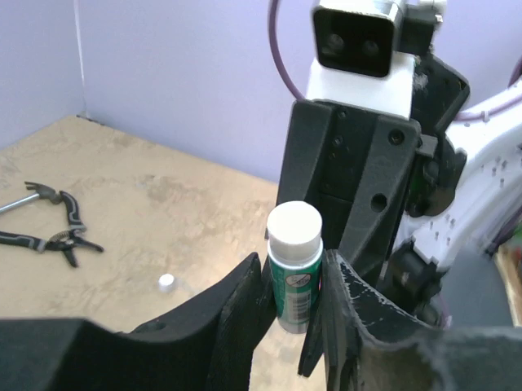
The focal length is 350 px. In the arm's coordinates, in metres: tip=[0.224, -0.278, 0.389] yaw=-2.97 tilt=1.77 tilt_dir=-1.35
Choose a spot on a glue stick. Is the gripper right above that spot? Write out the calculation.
Glue stick: at (293, 226)
Going straight down, the gripper lands: below the image
Offset right in the image ≈ -0.006 m
Offset up in the image ≈ -0.018 m (measured parallel to the ground, though from here the point appears above the landing spot)
Image right, in the arm's axes = (cos(yaw), sin(yaw)) = (cos(-2.97), sin(-2.97)) = (-0.985, -0.171)
Image up, in the arm's axes = (-sin(yaw), cos(yaw)) = (0.171, -0.985)
Move = offset right · image right + offset up · image up = -0.006 · (-0.985, -0.171) + (-0.018) · (0.171, -0.985) = (0.003, 0.019) m
Target = tip + move = (0.224, -0.278) + (0.003, 0.019) = (0.227, -0.259) m
Distance to move = √(0.003² + 0.019²) = 0.019 m
Lined up (within 0.02 m)? 0.019 < 0.02, so yes
